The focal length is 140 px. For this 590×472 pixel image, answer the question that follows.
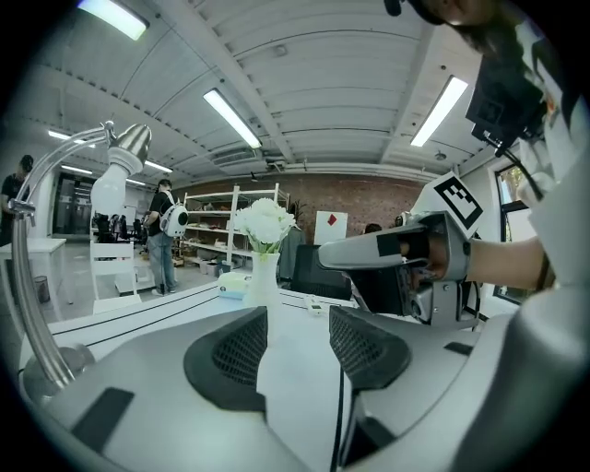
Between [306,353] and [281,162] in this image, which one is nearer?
[306,353]

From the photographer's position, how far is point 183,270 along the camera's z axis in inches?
105.24

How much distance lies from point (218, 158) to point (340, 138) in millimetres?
2724

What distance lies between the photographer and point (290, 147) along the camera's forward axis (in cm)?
259.4

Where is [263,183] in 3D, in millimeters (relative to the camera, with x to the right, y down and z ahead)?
(-834, -1328, 3272)

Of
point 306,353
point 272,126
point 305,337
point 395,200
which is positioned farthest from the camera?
point 395,200

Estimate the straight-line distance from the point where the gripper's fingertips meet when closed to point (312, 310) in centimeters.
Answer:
34.4

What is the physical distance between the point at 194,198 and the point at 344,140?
12.834ft

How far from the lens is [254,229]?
223mm

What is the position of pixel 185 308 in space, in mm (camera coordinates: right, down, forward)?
(-330, 212, 322)

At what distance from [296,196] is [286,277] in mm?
1761

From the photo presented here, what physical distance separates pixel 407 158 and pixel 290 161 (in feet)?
8.154

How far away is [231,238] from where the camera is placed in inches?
107.54

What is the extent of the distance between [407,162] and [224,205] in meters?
4.477

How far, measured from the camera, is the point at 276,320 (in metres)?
0.251

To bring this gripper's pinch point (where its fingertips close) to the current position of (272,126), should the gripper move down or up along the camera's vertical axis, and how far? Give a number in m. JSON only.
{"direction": "up", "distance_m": 1.851}

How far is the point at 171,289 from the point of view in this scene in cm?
160.4

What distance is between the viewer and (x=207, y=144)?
2473 mm

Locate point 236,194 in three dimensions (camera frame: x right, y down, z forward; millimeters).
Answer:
(-1268, -892, 2722)

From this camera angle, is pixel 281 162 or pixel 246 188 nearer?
pixel 281 162

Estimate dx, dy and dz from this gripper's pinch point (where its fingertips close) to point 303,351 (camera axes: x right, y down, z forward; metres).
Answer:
(0.007, 0.190, 0.137)

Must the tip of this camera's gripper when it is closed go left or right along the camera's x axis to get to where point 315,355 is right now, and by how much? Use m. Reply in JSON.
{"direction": "right", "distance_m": 0.031}

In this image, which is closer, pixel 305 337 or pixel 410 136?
pixel 305 337

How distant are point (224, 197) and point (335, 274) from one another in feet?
10.283

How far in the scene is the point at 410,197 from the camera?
2427 mm

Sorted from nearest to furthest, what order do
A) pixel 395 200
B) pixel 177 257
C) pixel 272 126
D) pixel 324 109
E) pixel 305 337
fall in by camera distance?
pixel 305 337 → pixel 324 109 → pixel 272 126 → pixel 395 200 → pixel 177 257

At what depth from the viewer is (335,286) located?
3.466 ft
